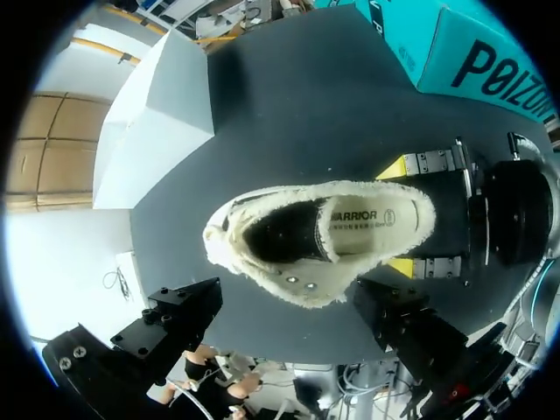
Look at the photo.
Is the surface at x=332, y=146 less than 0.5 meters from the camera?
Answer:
Yes.
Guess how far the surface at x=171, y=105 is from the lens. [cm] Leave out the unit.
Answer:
18.8
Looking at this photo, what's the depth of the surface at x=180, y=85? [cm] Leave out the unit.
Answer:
20.6
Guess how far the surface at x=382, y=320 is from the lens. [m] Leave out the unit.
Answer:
0.065
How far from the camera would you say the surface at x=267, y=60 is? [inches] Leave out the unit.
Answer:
9.5
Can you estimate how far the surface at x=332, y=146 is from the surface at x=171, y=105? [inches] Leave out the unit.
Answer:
9.0
